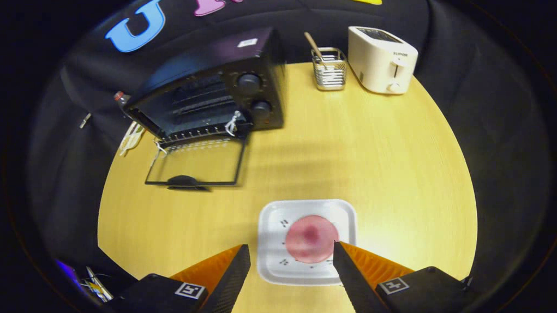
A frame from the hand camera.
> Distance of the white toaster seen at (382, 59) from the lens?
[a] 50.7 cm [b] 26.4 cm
b
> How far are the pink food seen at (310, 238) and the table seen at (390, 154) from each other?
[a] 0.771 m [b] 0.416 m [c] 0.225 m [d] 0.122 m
c
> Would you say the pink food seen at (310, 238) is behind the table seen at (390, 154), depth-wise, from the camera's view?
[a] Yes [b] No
b
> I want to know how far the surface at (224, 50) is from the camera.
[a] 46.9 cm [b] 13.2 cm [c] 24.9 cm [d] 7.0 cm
c
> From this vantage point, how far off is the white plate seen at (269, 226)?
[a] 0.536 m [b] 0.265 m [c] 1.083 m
b
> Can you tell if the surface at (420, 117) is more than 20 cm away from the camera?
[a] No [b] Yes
b
